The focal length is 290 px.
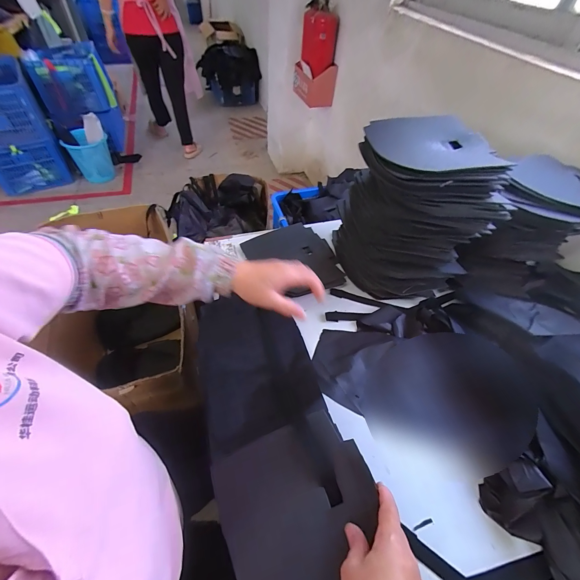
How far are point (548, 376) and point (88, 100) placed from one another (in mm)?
2728

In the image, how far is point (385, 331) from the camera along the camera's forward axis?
1.911ft

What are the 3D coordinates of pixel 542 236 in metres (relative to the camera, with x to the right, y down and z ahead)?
(0.499, -0.107, 0.569)

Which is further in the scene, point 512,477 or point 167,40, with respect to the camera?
point 167,40

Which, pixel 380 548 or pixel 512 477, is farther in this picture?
pixel 512 477

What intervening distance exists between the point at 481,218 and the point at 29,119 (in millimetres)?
2296

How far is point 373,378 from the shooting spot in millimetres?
534

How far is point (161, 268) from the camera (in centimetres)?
37.3

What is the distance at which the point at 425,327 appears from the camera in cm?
56.3

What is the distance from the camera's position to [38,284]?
0.910 feet

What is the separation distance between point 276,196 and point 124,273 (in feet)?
2.75

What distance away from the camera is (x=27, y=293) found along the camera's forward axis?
10.50 inches

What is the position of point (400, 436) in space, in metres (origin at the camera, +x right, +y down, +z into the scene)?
(0.185, 0.244, 0.478)

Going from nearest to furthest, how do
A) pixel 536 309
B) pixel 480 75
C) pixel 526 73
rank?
pixel 536 309
pixel 526 73
pixel 480 75

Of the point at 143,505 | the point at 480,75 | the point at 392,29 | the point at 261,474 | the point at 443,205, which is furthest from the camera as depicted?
the point at 392,29

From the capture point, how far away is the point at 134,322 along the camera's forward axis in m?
1.27

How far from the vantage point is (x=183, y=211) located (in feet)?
3.84

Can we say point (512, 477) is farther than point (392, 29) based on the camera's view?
No

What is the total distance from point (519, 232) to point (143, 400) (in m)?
0.90

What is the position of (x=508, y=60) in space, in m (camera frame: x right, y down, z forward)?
(0.555, -0.584, 0.730)

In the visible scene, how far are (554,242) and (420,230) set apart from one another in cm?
32.4

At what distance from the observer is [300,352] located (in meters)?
0.56

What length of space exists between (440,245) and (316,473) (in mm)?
441
